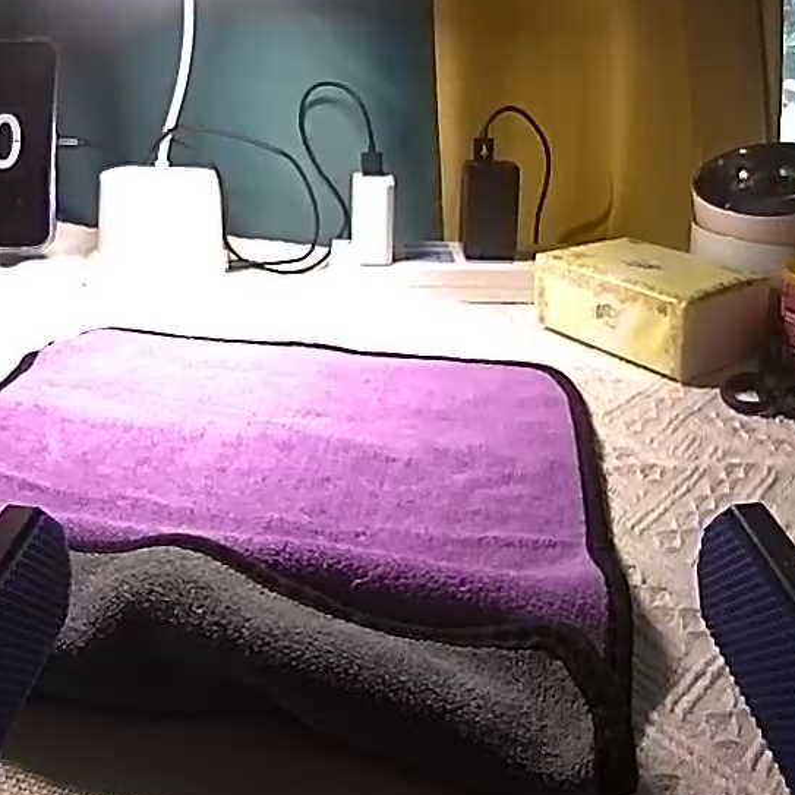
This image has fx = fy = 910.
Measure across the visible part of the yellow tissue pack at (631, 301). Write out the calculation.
Physical span ~ 15.2 cm
Opposite edges: (534, 271), (762, 342)
Span in pixels = sqrt((762 - 534)**2 + (342 - 271)**2) = 239 px
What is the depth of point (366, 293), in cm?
63.6
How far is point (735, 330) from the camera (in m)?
0.509
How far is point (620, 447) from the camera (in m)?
0.421
